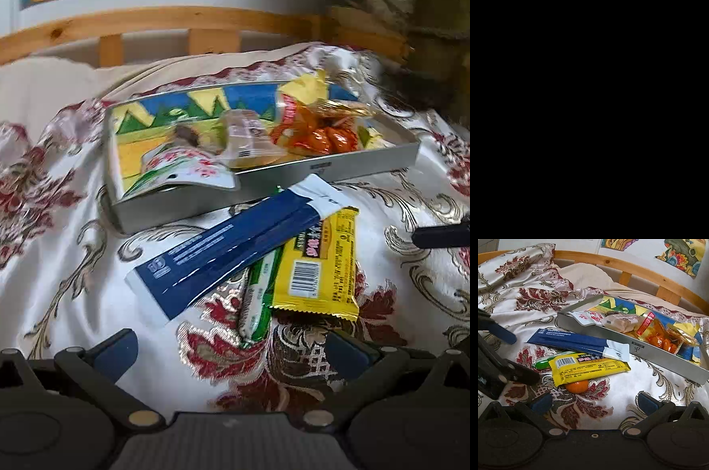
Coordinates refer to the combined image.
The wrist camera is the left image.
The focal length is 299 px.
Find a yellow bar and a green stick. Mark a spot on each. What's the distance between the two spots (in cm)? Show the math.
Yellow bar: pixel (321, 270), depth ~ 17.6 cm
Green stick: pixel (257, 298), depth ~ 17.5 cm
Difference in the image plane ~ 4.3 cm
Depth difference = 17.6 - 17.5 = 0.1 cm
Distance = sqrt(difference in the image plane**2 + depth difference**2) = sqrt(4.3**2 + 0.1**2) = 4.3 cm
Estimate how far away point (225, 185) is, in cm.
20.0
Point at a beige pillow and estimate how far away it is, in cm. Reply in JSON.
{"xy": [41, 86], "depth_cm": 33.8}
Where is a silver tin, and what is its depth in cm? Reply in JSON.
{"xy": [269, 182], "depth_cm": 24.2}
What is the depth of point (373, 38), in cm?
47.1
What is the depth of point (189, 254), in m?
0.182
